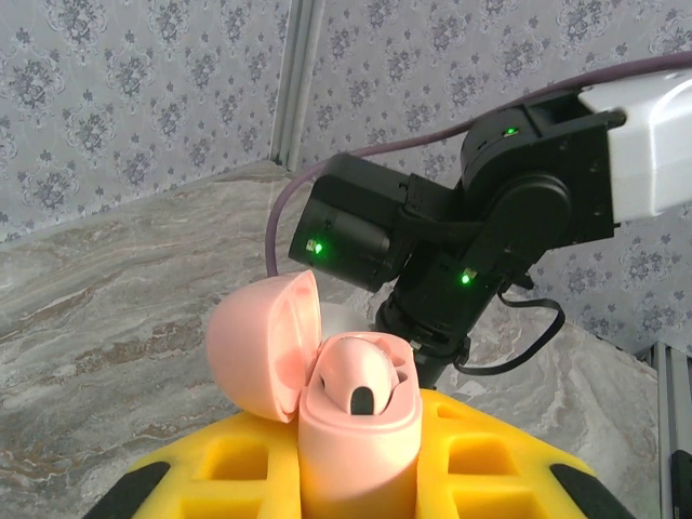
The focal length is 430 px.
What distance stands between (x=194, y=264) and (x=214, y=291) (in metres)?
0.05

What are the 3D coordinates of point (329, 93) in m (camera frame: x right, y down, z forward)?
(-0.026, -0.299, 0.761)

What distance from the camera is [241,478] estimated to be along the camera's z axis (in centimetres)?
6.9

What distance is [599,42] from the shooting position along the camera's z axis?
519mm

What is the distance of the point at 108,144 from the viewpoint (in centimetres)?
53.6

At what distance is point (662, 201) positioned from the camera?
0.588 feet

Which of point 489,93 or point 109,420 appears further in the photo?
point 489,93

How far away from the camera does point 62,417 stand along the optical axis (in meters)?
0.34

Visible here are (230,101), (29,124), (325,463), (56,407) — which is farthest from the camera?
(230,101)

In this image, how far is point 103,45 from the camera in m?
0.48

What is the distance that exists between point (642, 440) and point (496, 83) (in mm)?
487

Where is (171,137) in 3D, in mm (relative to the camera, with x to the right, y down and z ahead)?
(-252, -178, 616)

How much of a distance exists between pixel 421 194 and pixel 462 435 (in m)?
0.16

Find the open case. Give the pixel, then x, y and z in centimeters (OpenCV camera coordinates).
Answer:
[362,427], at (0.3, 2.4, 6.0)

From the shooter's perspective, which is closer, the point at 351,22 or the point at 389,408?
the point at 389,408

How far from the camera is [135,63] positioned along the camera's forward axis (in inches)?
20.45

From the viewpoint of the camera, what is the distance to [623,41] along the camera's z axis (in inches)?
19.93

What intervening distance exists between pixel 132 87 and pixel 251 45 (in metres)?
0.22
